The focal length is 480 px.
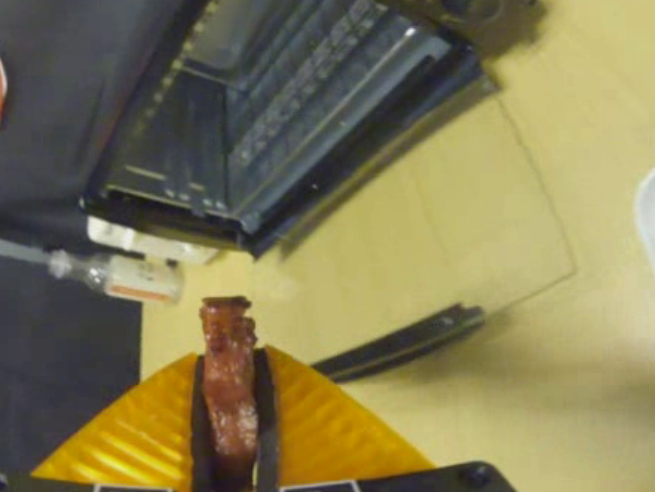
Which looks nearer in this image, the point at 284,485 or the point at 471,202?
the point at 284,485

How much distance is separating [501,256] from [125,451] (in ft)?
0.773

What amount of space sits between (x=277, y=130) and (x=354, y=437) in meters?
0.354

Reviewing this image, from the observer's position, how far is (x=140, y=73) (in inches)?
9.37

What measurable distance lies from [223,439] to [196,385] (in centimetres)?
2.7

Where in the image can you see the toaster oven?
(311, 55)

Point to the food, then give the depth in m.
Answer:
[229,390], 0.113 m

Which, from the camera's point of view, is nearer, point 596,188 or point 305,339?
point 596,188

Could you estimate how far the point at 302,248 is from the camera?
0.447 meters

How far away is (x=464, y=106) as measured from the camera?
315 mm

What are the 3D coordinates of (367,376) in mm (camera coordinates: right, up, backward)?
(32, -109, -335)

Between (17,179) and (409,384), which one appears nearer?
(409,384)

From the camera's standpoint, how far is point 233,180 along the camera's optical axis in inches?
16.94

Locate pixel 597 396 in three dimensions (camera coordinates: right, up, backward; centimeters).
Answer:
(13.7, -9.1, -19.6)

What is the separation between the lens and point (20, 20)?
0.476 m

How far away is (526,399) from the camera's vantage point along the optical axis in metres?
0.230

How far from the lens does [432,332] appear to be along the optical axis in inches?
11.63

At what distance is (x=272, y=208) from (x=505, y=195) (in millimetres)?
207

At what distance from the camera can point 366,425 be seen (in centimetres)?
10.6
